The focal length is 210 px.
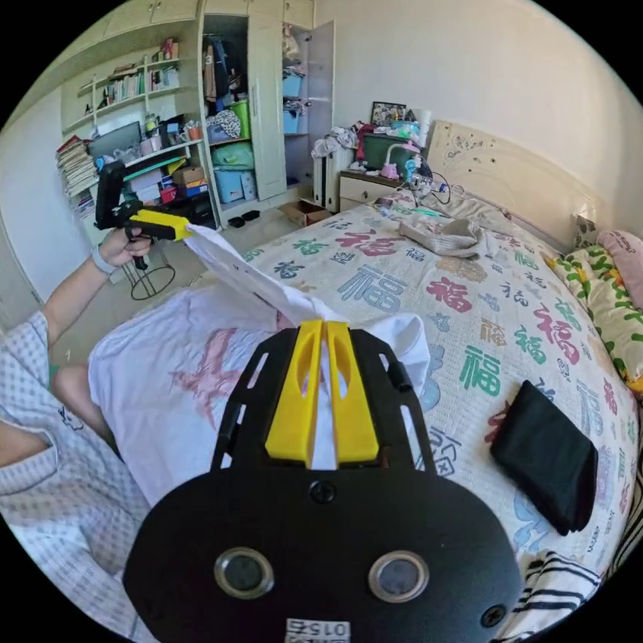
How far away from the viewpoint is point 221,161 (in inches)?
62.20

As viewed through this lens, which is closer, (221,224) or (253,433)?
(253,433)

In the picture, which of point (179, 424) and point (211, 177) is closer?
point (179, 424)

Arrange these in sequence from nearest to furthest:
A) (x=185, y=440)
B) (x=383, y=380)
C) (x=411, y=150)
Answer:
(x=383, y=380)
(x=185, y=440)
(x=411, y=150)

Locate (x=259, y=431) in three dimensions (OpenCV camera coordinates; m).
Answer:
(-0.021, 0.036, 0.063)

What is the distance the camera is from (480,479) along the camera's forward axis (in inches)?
8.49

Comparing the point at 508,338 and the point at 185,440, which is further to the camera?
the point at 508,338

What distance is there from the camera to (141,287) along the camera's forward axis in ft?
4.141

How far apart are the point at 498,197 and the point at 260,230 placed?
6.817 ft

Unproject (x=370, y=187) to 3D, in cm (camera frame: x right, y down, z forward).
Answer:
(36.8, -102.0, 142.6)

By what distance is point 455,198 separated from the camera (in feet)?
3.593

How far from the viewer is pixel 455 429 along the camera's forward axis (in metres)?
0.276

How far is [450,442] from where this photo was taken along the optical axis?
263mm

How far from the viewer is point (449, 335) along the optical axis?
40.9cm

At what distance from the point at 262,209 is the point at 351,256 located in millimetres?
2000

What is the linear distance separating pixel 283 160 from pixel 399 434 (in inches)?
103.56

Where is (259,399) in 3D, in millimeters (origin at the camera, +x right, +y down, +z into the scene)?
(-23, 28, 74)

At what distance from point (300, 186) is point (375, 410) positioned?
2822mm

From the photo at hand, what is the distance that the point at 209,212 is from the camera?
1.708m

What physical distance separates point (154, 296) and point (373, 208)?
56.88 inches

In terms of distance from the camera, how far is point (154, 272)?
4.545 ft

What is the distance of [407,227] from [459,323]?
426mm

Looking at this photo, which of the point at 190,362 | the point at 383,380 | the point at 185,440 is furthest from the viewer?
the point at 190,362
